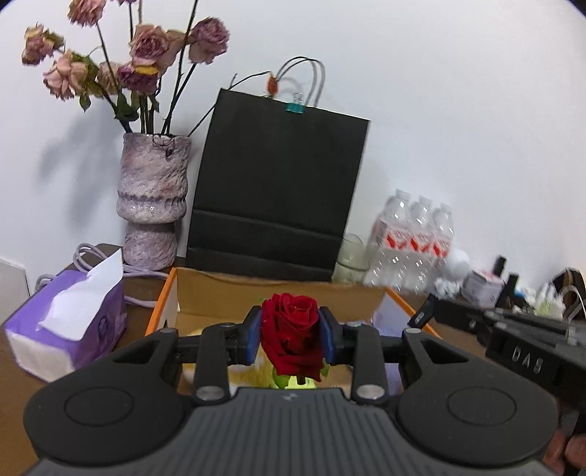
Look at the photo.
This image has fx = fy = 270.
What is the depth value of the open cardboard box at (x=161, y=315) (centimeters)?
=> Around 25.2 centimeters.
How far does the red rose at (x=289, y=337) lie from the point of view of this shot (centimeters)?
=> Roughly 13.1 centimeters.
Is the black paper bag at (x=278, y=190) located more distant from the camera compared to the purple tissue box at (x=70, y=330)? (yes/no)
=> Yes.
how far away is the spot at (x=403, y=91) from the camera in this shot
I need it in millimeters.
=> Around 482 millimeters.
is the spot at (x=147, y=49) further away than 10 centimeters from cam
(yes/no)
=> Yes.
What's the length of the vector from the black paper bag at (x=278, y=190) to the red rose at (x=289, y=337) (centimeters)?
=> Close to 32.4 centimeters.
